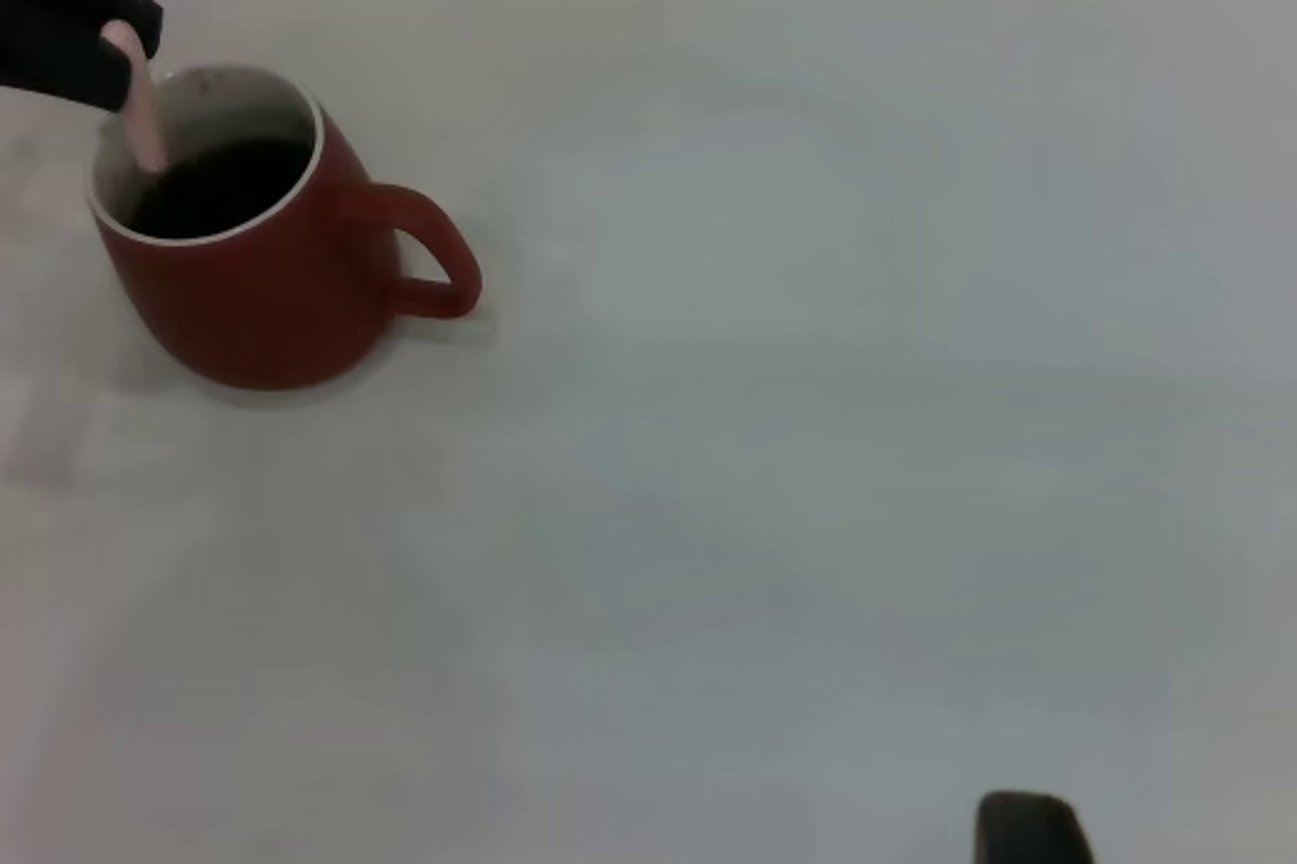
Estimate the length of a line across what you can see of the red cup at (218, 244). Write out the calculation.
Physical size ≈ 9.1 cm
Edge pixels: (126, 291), (366, 171)
Size in pixels = √((366 - 126)² + (291 - 171)²) = 268 px
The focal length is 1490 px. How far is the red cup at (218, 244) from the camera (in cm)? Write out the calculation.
Depth = focal length × physical size / size in pixels = 1490 × 9.1 / 268 = 50.6 cm
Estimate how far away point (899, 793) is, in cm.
48.9
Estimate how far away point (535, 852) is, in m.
0.48
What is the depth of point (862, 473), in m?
0.55
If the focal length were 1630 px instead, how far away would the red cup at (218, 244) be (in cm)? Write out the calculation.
Depth = focal length × physical size / size in pixels = 1630 × 9.1 / 268 = 55.3 cm
